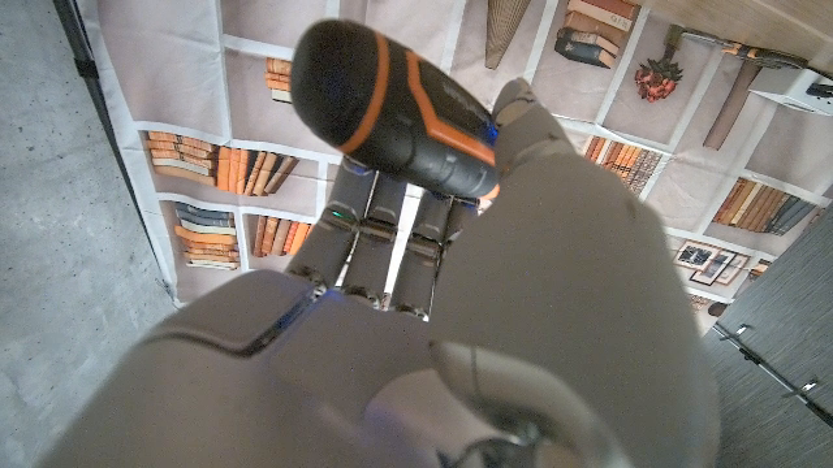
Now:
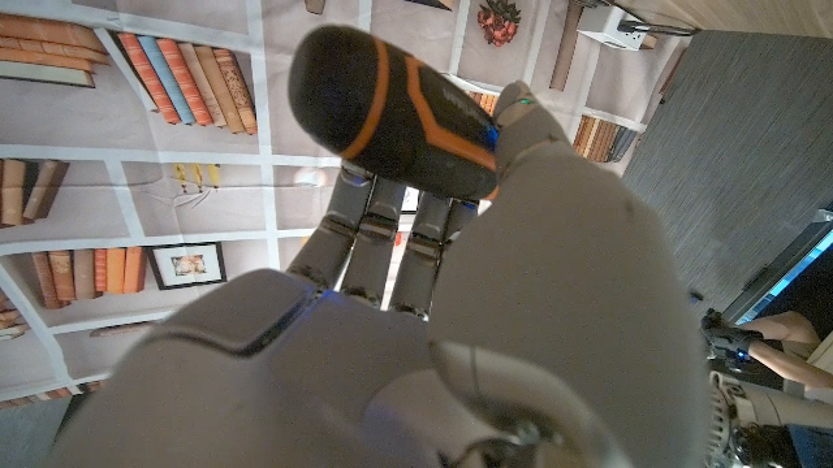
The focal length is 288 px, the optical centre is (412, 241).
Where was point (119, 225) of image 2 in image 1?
[312, 207]
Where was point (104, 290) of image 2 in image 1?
[288, 251]
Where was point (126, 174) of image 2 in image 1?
[328, 173]
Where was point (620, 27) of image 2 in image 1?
[809, 91]
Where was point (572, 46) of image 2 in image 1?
[739, 105]
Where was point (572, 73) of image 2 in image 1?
[734, 132]
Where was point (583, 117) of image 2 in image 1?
[740, 180]
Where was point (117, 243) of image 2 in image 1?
[306, 220]
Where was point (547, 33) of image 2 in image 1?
[710, 91]
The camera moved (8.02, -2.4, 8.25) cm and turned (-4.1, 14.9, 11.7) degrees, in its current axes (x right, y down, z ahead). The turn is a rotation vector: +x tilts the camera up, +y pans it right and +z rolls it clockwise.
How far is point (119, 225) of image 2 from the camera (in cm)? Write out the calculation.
Match in image 1: (312, 207)
Lens distortion: small
With the camera's turn undone = (312, 207) rotated by (4.1, -14.9, -11.7) degrees = (208, 212)
Disparity in x = 208 − 119 = 89 px
Pixels from centre = 208 − 412 = -204 px
Depth = (focal length × move right − pixels from centre × move ahead) / disparity = (288 × 8.02 − (-204) × 8.25) / 89 = (2309.76 − (-1683)) / 89 = 3992.76 / 89 = 44.9 cm
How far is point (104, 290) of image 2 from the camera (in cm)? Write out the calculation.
Match in image 1: (288, 251)
Lens distortion: small
With the camera's turn undone = (288, 251) rotated by (4.1, -14.9, -11.7) degrees = (190, 268)
Disparity in x = 190 − 104 = 86 px
Pixels from centre = 190 − 412 = -222 px
Depth = (focal length × move right − pixels from centre × move ahead) / disparity = (288 × 8.02 − (-222) × 8.25) / 86 = (2309.76 − (-1831.5)) / 86 = 4141.26 / 86 = 48.2 cm
